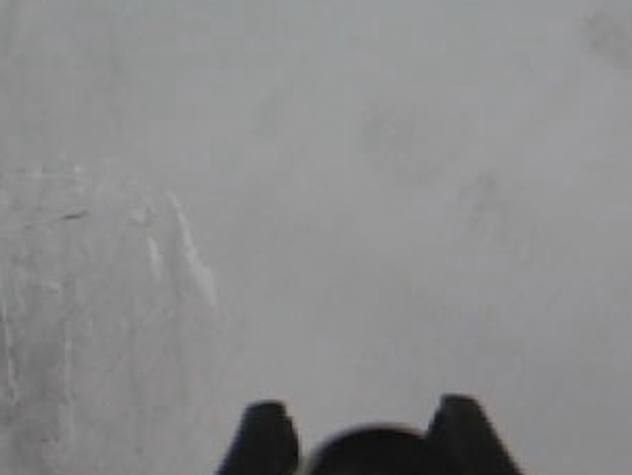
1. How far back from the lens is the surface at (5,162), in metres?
0.252 metres
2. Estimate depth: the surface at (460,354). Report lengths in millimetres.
203 millimetres
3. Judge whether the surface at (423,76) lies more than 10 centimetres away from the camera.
yep
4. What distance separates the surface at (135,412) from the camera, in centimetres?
22.5 centimetres
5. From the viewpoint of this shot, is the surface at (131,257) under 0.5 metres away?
yep
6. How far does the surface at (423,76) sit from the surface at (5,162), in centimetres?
10.5 centimetres
